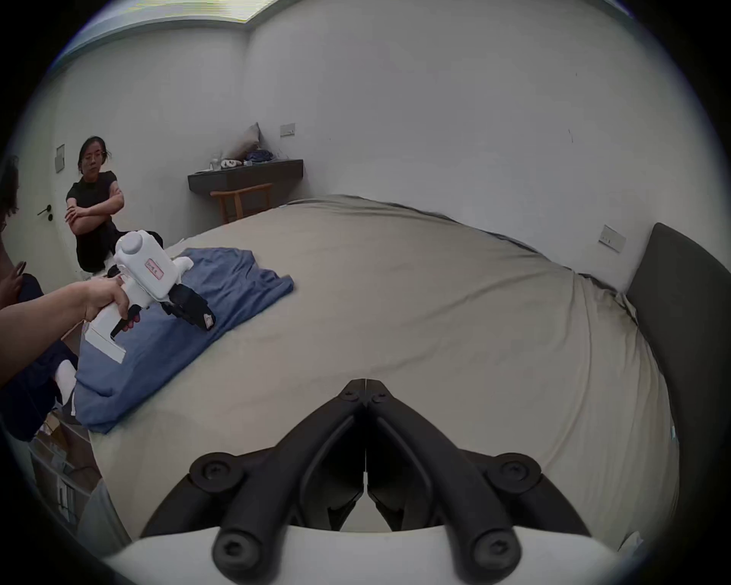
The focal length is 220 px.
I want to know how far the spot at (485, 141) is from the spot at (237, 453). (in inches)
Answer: 52.1 in
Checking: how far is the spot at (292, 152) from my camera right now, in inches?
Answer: 54.1 in
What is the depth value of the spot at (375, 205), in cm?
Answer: 115.9 cm
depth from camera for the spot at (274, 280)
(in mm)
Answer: 477 mm
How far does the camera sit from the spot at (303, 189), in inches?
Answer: 59.1 in
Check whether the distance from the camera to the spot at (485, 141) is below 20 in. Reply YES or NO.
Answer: NO
